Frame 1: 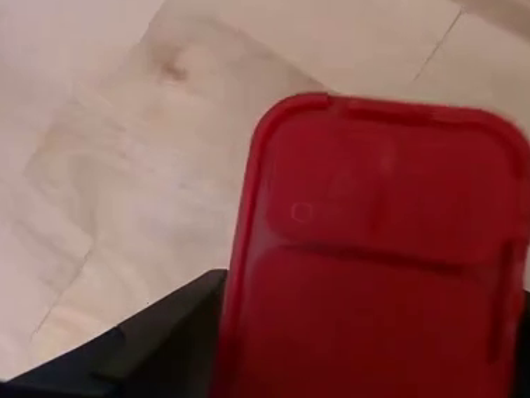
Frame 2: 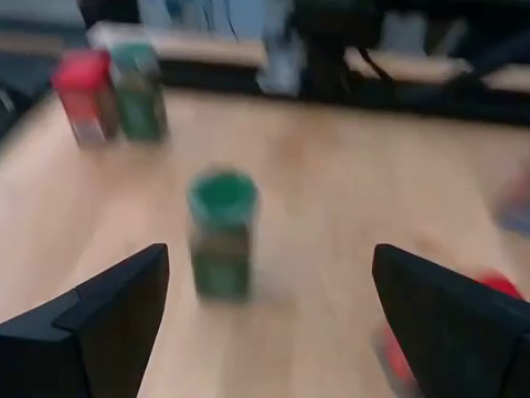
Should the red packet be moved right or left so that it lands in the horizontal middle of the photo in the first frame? left
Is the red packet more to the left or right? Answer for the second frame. left
